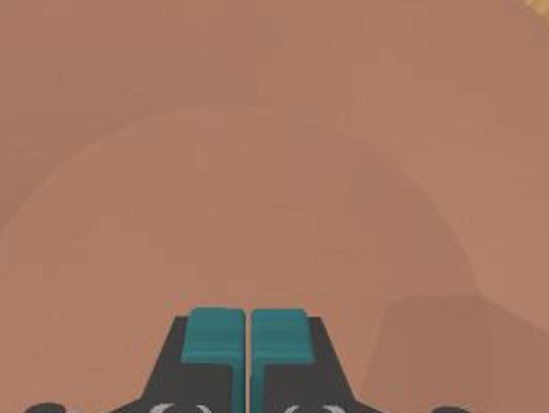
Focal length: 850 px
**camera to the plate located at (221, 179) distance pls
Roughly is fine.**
About 201mm.

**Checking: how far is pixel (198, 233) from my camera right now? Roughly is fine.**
About 197mm.

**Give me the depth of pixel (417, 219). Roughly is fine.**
About 201mm.

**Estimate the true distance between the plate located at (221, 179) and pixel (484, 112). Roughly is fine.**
About 63mm.

